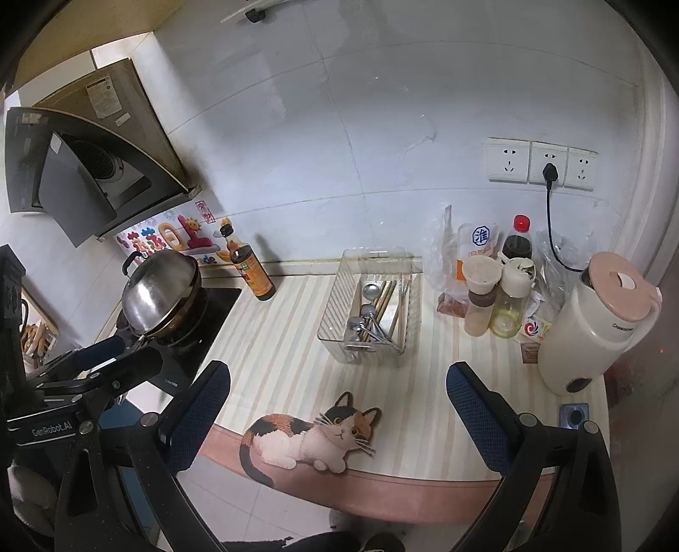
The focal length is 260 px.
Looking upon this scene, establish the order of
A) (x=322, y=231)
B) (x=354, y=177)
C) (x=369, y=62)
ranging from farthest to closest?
(x=322, y=231) > (x=354, y=177) > (x=369, y=62)

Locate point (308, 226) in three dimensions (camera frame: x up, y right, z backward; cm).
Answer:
(15.2, -7.8, -66.3)

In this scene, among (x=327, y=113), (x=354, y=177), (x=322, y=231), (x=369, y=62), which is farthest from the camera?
(x=322, y=231)

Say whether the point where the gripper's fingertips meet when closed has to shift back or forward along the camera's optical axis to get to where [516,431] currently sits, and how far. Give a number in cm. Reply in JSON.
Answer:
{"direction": "back", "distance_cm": 6.9}

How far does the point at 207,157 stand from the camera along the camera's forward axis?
558mm

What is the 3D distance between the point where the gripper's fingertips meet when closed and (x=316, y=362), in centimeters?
46.4

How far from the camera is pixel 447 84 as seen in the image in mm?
321

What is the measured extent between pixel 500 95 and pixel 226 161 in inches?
24.22

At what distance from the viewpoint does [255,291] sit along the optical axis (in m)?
0.74

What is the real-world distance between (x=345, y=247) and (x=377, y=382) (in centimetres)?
35.1

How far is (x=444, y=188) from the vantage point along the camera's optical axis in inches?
18.98

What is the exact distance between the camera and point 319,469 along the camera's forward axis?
1.318 feet

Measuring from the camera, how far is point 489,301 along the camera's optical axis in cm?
42.2

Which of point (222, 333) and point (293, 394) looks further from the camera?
point (222, 333)

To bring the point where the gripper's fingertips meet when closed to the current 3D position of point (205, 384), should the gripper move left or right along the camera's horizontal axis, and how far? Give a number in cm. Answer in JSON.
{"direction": "left", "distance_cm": 5.2}

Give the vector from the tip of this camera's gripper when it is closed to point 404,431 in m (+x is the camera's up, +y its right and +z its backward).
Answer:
(-0.227, 0.118, -0.289)

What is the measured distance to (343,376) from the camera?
53.1 cm

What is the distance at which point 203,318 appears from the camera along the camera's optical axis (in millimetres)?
792

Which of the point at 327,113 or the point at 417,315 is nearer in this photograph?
the point at 327,113

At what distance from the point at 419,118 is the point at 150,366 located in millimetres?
547

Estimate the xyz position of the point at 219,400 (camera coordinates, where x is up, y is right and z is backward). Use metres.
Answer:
(-0.047, -0.050, -0.094)

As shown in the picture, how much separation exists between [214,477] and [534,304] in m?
1.68

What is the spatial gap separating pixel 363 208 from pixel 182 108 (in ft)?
1.73

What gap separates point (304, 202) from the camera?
60.6 centimetres

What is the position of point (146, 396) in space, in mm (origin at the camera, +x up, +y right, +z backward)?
(-355, -621, -625)

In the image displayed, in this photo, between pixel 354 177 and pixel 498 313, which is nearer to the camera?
pixel 498 313

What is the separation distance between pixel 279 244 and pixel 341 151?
1.131ft
